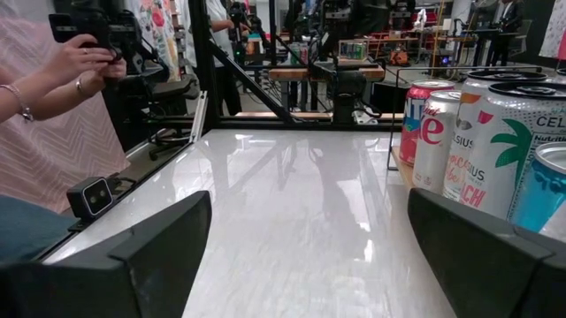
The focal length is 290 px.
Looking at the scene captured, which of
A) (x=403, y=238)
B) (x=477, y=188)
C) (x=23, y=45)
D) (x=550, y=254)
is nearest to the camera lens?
(x=550, y=254)

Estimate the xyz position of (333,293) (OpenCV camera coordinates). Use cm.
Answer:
(5.1, 13.4, 28.4)

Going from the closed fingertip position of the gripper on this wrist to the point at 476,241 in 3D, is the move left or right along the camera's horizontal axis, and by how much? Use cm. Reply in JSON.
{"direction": "right", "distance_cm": 4.0}

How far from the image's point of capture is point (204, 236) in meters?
0.100

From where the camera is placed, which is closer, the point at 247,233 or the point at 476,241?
the point at 476,241

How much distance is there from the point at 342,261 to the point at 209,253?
0.516 feet

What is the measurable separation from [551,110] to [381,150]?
466 millimetres

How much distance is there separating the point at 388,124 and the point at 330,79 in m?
0.191

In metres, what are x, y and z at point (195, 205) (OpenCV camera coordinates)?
(-0.028, 0.015, 0.091)

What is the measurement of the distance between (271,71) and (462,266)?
7.291ft

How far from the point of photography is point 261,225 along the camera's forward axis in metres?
0.390

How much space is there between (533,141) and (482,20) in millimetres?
4030

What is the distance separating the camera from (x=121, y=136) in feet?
8.644

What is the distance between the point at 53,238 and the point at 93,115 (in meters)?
2.358

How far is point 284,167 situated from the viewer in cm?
55.8

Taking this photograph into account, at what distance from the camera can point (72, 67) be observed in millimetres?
496

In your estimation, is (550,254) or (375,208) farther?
(375,208)

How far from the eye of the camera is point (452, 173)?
0.910ft

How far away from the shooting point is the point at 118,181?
47.1 cm

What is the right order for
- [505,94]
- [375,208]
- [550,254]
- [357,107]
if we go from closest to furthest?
[550,254]
[505,94]
[375,208]
[357,107]

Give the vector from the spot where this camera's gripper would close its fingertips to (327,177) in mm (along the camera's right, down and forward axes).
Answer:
(71, 14, 407)

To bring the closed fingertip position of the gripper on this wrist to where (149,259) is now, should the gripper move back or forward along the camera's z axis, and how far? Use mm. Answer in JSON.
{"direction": "back", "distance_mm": 42}

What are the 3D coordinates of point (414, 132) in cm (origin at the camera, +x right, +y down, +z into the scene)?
(18.9, -3.7, 40.9)

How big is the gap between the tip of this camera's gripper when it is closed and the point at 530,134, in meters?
0.151

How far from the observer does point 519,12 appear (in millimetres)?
2850

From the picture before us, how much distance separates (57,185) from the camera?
205.3 centimetres

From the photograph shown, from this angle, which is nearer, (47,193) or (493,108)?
(493,108)
